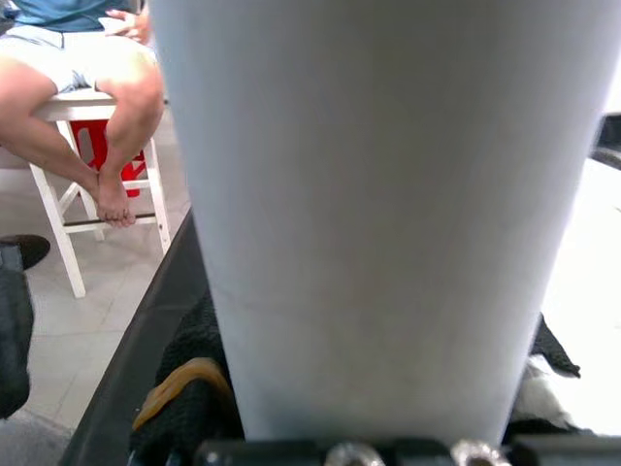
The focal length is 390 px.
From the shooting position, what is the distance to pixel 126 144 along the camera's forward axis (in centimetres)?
101.6

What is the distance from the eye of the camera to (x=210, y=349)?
2.69 inches

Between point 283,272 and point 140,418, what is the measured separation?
1.30 inches

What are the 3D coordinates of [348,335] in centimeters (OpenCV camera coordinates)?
(0.6, 1.6, 5.9)

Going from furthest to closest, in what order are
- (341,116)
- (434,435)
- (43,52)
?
(43,52)
(434,435)
(341,116)

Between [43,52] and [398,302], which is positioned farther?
[43,52]

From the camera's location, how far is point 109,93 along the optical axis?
967 mm

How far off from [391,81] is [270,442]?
5.4 centimetres

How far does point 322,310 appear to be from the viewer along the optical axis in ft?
0.19

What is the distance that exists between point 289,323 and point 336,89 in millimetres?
35

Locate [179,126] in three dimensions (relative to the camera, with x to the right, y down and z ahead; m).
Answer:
(-0.020, -0.015, 0.057)

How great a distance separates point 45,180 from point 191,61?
126.1 centimetres

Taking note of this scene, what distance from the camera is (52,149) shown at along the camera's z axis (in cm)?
95.7

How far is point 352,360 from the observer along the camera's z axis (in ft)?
0.20

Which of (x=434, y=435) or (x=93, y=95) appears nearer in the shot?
(x=434, y=435)

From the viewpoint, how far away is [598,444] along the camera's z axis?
0.189ft

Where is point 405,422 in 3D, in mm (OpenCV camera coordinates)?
(16, 33, 66)

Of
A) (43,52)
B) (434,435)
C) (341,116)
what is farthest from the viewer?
(43,52)

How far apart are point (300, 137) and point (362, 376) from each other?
0.04 meters

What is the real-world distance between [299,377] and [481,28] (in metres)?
0.06

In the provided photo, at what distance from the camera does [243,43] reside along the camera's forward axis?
4.5 cm

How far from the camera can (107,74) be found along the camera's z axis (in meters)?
0.95
